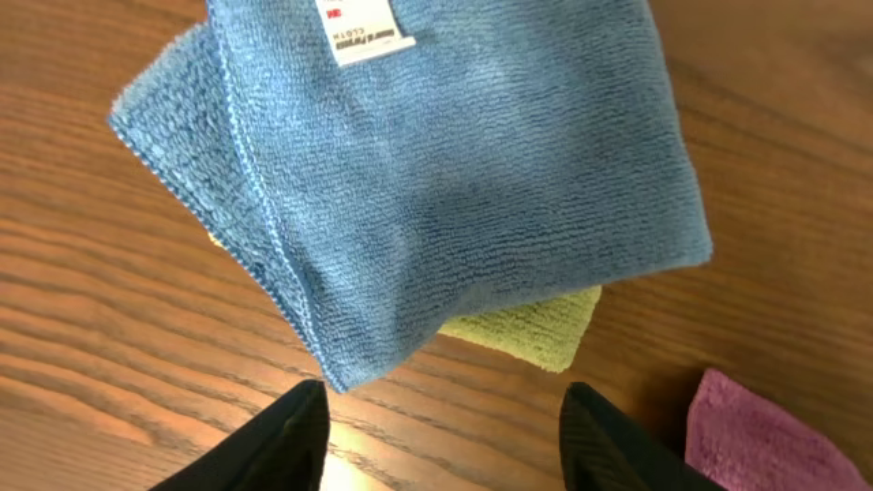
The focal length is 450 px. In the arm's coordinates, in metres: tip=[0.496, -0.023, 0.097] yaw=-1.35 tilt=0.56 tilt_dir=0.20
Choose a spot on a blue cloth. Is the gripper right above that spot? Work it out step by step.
Blue cloth: pixel (450, 179)
Going straight down, the gripper lands at: (434, 345)
Offset right in the image ≈ 0.004 m
Offset up in the image ≈ 0.059 m
Image right, in the arm's axes = (cos(yaw), sin(yaw)) = (cos(-1.35), sin(-1.35)) = (0.219, -0.976)
Image up, in the arm's axes = (-sin(yaw), cos(yaw)) = (0.976, 0.219)
Move = offset right * image right + offset up * image up = 0.004 * (0.219, -0.976) + 0.059 * (0.976, 0.219) = (0.058, 0.009) m
Goal = tip + move = (0.496, -0.023) + (0.058, 0.009) = (0.554, -0.014) m
Length of the move = sqrt(0.058^2 + 0.009^2) = 0.059 m
Lined up (within 0.02 m)? 0.059 >= 0.02, so no
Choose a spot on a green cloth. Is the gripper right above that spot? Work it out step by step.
Green cloth: pixel (535, 332)
Going straight down, the gripper lands at: (434, 345)
Offset right in the image ≈ 0.038 m
Offset up in the image ≈ 0.009 m
Image right, in the arm's axes = (cos(yaw), sin(yaw)) = (cos(-1.35), sin(-1.35)) = (0.219, -0.976)
Image up, in the arm's axes = (-sin(yaw), cos(yaw)) = (0.976, 0.219)
Move = offset right * image right + offset up * image up = 0.038 * (0.219, -0.976) + 0.009 * (0.976, 0.219) = (0.017, -0.035) m
Goal = tip + move = (0.496, -0.023) + (0.017, -0.035) = (0.513, -0.058) m
Length of the move = sqrt(0.017^2 + (-0.035)^2) = 0.039 m
Lined up (within 0.02 m)? 0.039 >= 0.02, so no
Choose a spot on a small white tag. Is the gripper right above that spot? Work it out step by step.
Small white tag: pixel (359, 22)
Going straight down, the gripper lands at: (434, 345)
Offset right in the image ≈ -0.022 m
Offset up in the image ≈ 0.099 m
Image right, in the arm's axes = (cos(yaw), sin(yaw)) = (cos(-1.35), sin(-1.35)) = (0.219, -0.976)
Image up, in the arm's axes = (-sin(yaw), cos(yaw)) = (0.976, 0.219)
Move = offset right * image right + offset up * image up = -0.022 * (0.219, -0.976) + 0.099 * (0.976, 0.219) = (0.092, 0.043) m
Goal = tip + move = (0.496, -0.023) + (0.092, 0.043) = (0.588, 0.020) m
Length of the move = sqrt(0.092^2 + 0.043^2) = 0.102 m
Lined up (within 0.02 m)? 0.102 >= 0.02, so no
